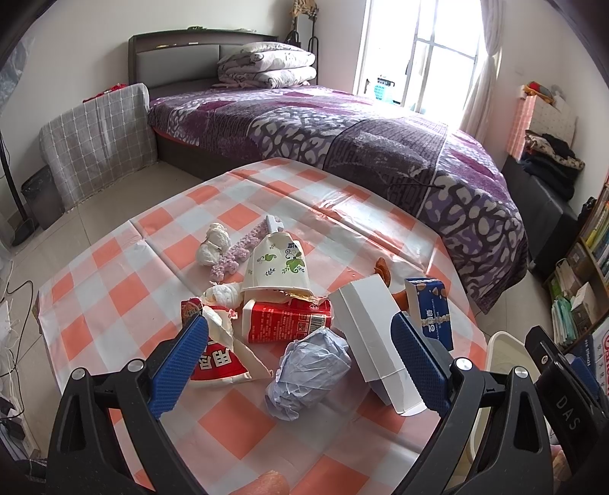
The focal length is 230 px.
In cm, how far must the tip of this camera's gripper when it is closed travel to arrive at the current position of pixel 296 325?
10.0

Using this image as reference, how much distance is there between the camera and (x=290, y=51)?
132.6cm

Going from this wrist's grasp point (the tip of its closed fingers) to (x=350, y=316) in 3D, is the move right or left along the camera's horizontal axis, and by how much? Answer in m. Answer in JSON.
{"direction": "right", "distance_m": 0.049}

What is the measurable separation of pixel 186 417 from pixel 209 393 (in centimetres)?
3.8

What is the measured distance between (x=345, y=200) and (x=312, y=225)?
0.357 feet

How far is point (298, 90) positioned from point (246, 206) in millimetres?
1395

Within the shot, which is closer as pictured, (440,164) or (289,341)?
(289,341)

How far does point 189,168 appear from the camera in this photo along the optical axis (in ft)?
3.32

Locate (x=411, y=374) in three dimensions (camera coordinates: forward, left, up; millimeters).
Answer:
(82, -47, -52)

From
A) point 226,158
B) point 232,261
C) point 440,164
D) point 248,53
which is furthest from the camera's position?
point 248,53

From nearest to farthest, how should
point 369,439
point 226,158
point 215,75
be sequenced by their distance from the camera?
point 369,439, point 226,158, point 215,75

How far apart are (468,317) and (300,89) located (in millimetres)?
1773

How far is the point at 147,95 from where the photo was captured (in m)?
0.85

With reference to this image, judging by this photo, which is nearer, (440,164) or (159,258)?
(159,258)

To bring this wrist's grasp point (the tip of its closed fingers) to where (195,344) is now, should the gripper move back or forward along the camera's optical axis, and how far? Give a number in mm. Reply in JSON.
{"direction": "back", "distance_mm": 36}

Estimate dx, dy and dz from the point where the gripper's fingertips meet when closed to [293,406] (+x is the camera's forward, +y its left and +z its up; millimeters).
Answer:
(37, 5, -95)

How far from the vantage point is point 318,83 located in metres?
2.22

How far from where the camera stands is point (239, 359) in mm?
200

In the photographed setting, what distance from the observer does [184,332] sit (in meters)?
0.09

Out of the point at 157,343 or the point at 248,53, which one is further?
the point at 248,53

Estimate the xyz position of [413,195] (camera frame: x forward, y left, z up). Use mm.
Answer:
(469, -254, 126)

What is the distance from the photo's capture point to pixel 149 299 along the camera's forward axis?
10.15 inches

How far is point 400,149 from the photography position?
0.51 metres

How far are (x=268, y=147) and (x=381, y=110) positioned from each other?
0.79 meters

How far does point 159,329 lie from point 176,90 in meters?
1.74

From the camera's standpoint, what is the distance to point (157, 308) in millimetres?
251

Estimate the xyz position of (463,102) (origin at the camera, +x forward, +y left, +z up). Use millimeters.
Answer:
(1542, -1626, 1488)
